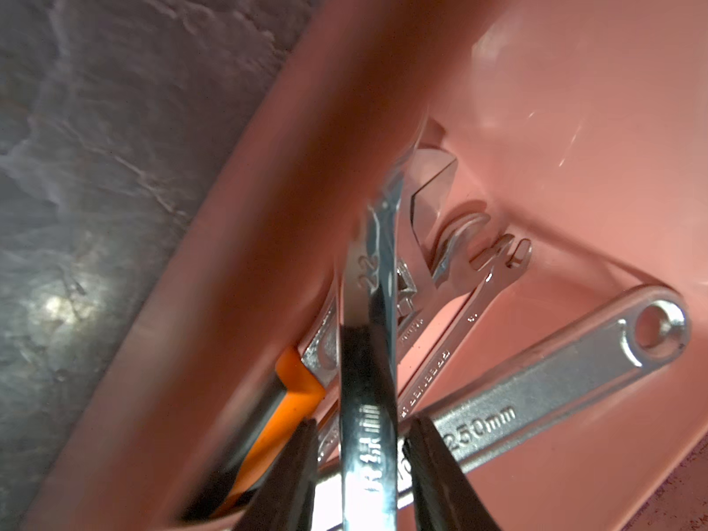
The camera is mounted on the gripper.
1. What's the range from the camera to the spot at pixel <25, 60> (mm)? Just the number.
63
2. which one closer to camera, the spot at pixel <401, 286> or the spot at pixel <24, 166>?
spot at pixel <24, 166>
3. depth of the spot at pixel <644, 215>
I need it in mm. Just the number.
93
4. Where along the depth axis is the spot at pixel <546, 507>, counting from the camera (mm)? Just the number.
112
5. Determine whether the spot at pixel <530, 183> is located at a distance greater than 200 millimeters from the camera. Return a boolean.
False
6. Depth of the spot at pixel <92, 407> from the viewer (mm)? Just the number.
98
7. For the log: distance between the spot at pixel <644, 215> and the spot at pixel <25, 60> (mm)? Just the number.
166
